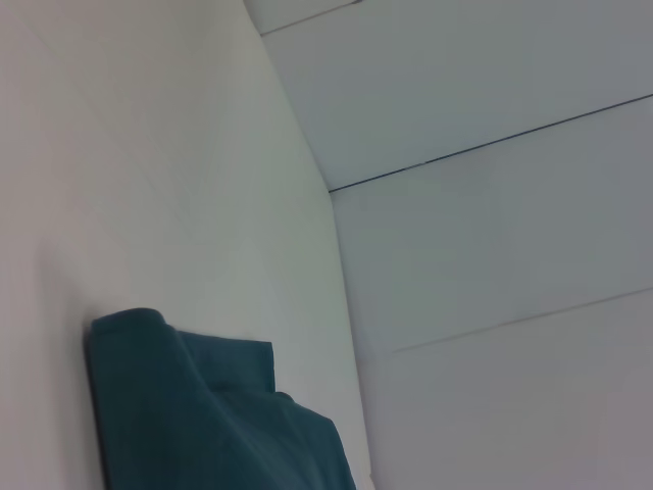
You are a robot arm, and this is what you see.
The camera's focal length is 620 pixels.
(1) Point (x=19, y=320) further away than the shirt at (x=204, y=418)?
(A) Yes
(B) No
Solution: B
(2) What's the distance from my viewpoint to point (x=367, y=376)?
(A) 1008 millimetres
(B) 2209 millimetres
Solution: A
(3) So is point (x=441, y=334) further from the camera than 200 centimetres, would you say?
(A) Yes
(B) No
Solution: B
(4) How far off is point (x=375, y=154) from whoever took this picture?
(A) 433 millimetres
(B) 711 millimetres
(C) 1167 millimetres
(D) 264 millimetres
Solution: C
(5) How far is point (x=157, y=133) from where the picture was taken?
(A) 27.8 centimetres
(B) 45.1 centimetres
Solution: B
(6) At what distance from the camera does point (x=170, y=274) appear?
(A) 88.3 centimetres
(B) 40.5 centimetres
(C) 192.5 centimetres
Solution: B
